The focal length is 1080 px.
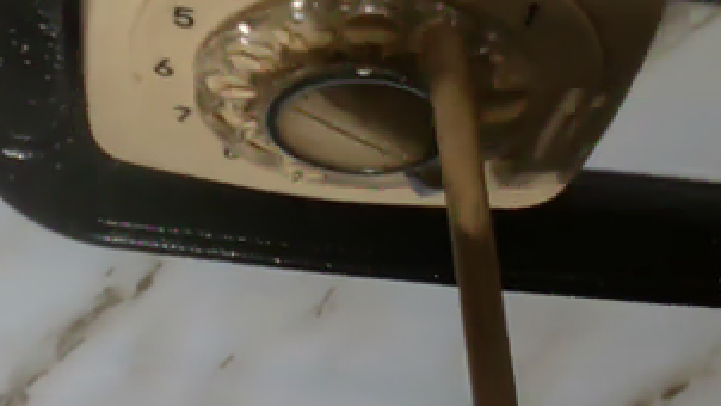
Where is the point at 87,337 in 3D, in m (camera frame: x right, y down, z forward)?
(-0.100, 0.049, 0.389)

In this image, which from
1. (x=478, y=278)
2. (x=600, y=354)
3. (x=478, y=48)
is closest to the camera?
(x=478, y=278)

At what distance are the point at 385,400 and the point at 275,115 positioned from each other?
0.654 feet

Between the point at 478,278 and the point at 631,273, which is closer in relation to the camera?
the point at 478,278

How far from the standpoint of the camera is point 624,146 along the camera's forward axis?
0.35 metres

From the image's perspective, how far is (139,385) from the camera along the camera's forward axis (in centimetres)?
40.5

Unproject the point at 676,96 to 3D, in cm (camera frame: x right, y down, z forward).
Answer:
(9.8, -3.3, 33.9)

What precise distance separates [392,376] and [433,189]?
142mm

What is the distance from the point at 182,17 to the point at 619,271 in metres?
0.20

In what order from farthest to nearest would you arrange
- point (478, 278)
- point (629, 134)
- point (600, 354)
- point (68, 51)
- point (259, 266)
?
1. point (600, 354)
2. point (259, 266)
3. point (629, 134)
4. point (68, 51)
5. point (478, 278)

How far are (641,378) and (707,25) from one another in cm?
14.6

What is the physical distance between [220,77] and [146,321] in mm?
171

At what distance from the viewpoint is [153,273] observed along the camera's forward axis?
1.224 feet

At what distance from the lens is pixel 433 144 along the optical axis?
0.815 feet

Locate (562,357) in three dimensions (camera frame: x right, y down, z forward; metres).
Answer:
(0.075, 0.057, 0.402)

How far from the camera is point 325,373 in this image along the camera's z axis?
403mm

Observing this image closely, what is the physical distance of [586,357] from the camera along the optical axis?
15.82 inches

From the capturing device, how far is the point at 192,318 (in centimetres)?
38.6

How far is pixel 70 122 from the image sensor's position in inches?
12.70

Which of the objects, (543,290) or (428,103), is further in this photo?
(543,290)

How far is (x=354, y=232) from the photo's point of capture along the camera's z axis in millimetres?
356

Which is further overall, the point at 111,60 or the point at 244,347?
the point at 244,347

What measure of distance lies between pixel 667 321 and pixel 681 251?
42 mm
